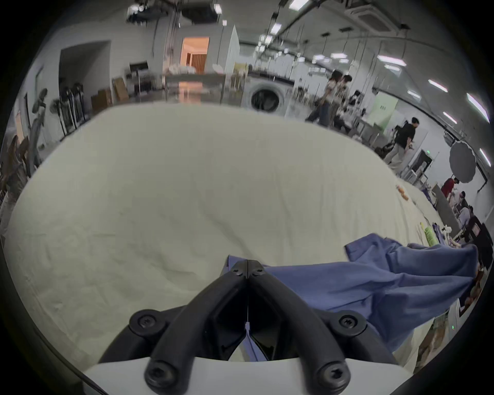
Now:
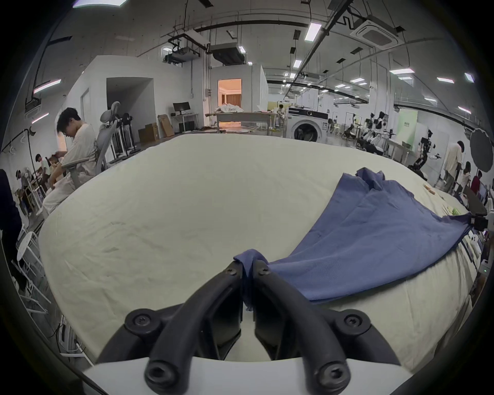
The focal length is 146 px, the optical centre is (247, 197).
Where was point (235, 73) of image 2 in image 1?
[204, 32]
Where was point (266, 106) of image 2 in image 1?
[233, 67]
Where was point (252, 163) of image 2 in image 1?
[131, 166]
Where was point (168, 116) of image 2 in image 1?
[124, 78]
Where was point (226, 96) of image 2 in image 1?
[192, 55]
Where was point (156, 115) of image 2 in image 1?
[110, 79]
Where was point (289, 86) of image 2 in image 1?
[263, 49]
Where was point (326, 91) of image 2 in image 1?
[303, 60]
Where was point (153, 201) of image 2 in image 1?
out of view
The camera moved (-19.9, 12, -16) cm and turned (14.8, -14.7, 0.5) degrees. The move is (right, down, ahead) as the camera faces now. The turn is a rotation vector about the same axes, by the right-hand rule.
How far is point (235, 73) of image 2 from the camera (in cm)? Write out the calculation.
In image 1: (204, 32)
Lens distortion: too large to triangulate
Depth ≈ 502.5 cm
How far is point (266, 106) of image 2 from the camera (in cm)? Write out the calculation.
In image 1: (233, 67)
Lens distortion: too large to triangulate
Depth ≈ 644.4 cm
